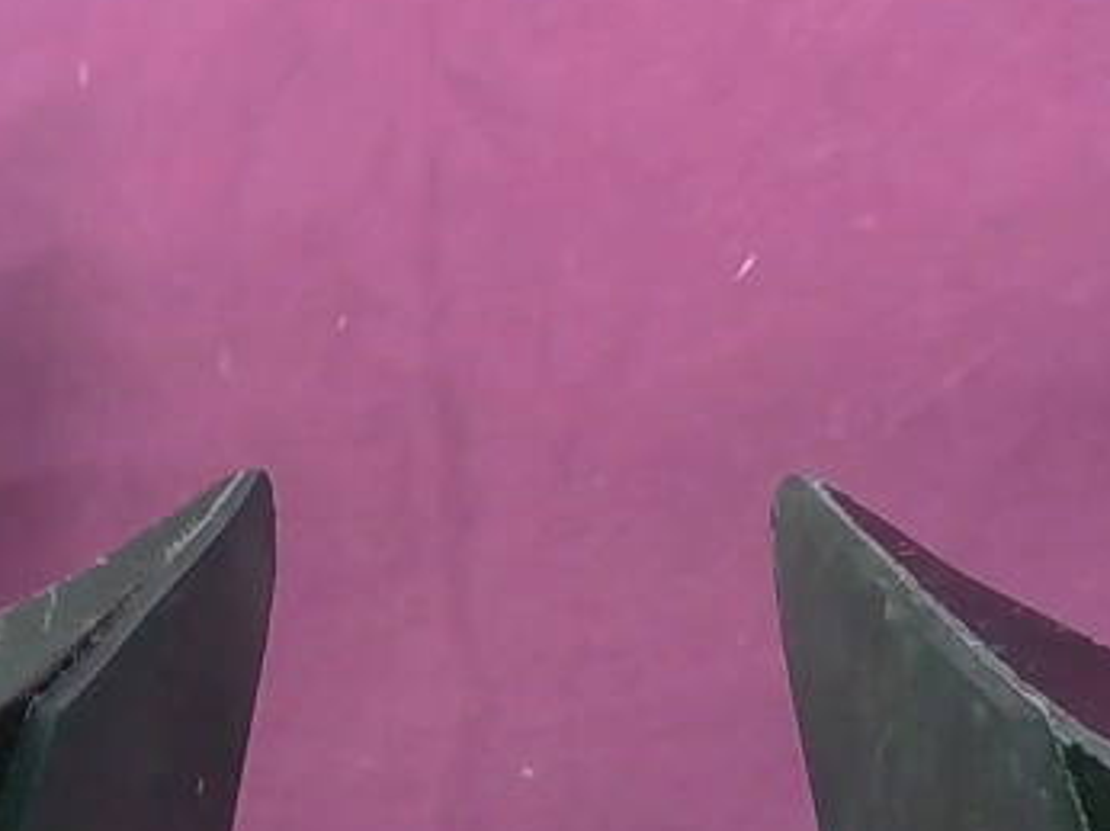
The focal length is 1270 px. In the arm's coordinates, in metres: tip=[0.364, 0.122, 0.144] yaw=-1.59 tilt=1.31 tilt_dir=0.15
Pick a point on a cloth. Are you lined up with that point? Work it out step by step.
Cloth: pixel (566, 56)
Where the gripper would land if lowered straight down: (876, 650)
Offset right in the image ~ -0.062 m
Offset up in the image ~ 0.157 m
Image right, in the arm's axes = (cos(yaw), sin(yaw)) = (cos(-1.59), sin(-1.59)) = (-0.019, -1.000)
Image up, in the arm's axes = (-sin(yaw), cos(yaw)) = (1.000, -0.019)
Move = offset right * image right + offset up * image up = -0.062 * (-0.019, -1.000) + 0.157 * (1.000, -0.019) = (0.158, 0.059) m
Target = tip + move = (0.364, 0.122) + (0.158, 0.059) = (0.522, 0.181) m
Length of the move = sqrt(0.158**2 + 0.059**2) = 0.169 m
Lined up (within 0.02 m)? 0.169 >= 0.02, so no
